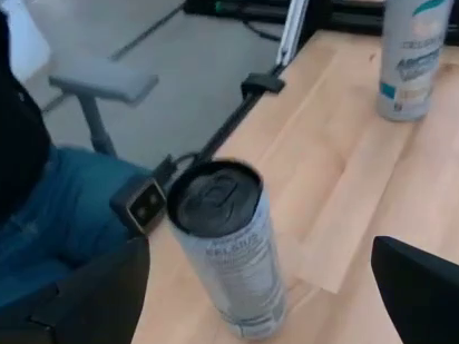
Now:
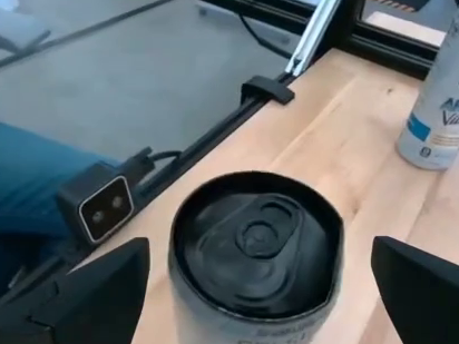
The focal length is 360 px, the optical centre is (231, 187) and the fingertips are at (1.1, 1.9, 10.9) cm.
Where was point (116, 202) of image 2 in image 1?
[152, 198]
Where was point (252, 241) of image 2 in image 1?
[210, 199]
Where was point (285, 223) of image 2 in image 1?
[228, 184]
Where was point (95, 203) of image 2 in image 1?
[138, 202]
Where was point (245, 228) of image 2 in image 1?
[206, 194]
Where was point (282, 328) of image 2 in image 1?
[225, 238]
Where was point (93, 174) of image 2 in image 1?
[132, 182]
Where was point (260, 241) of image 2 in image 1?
[215, 197]
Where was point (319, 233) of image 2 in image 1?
[249, 183]
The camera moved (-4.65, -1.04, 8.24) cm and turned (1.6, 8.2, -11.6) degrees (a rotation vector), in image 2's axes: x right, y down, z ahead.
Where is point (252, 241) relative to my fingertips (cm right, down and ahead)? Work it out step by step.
Match in image 1: (210, 199)
Lens distortion: small
Without the rotation = (210, 199) rotated by (-1.6, -8.2, 11.6) degrees = (155, 200)
Shift in x = 155 − 252 = -97 px
Pixels from centre = 155 − 231 = -76 px
Depth = (focal length × move right − pixels from centre × move ahead) ÷ shift = (360 × (-4.65) − (-76) × 8.24) ÷ (-97) = (-1674 − (-626.24)) ÷ (-97) = -1047.76 ÷ (-97) = 10.8 cm
Right of the camera = (x − centre x) × depth ÷ focal length = (252 − 231) × 10.8 ÷ 360 = 0.6 cm
Down from the camera = (y − centre y) × depth ÷ focal length = (241 − 187) × 10.8 ÷ 360 = 1.6 cm
From the fingertips = (right, down, depth) − fingertips = (0.6, 1.6, 10.8) − (1.1, 1.9, 10.9) = (-0.5, -0.3, -0.1) cm
Is that point where the fingertips would close? yes
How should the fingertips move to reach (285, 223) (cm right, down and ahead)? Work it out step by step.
Match in image 1: (228, 184)
Lens distortion: small
Without the rotation = (228, 184) rotated by (-1.6, -8.2, 11.6) degrees = (176, 188)
Shift in x = 176 − 285 = -109 px
Pixels from centre = 176 − 231 = -55 px
Depth = (focal length × move right − pixels from centre × move ahead) ÷ shift = (360 × (-4.65) − (-55) × 8.24) ÷ (-109) = (-1674 − (-453.2)) ÷ (-109) = -1220.8 ÷ (-109) = 11.2 cm
Right of the camera = (x − centre x) × depth ÷ focal length = (285 − 231) × 11.2 ÷ 360 = 1.7 cm
Down from the camera = (y − centre y) × depth ÷ focal length = (223 − 187) × 11.2 ÷ 360 = 1.1 cm
From the fingertips = (right, down, depth) − fingertips = (1.7, 1.1, 11.2) − (1.1, 1.9, 10.9) = (0.6, -0.8, 0.3) cm
Is that point where the fingertips would close? maybe
